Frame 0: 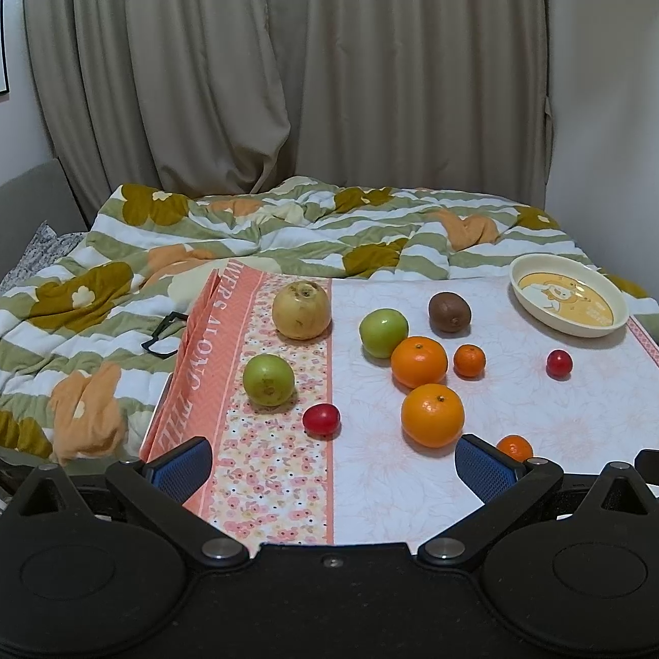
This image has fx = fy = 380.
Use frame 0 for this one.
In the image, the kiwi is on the right.
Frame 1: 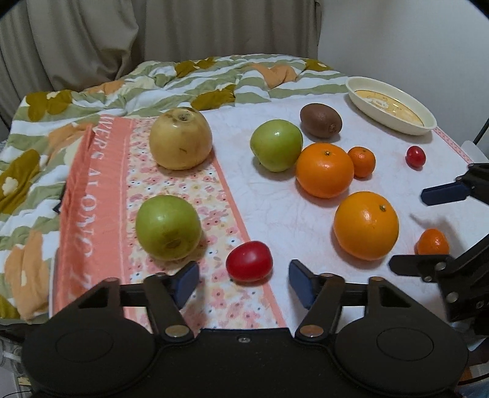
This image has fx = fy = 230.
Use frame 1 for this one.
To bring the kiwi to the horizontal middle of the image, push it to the left.
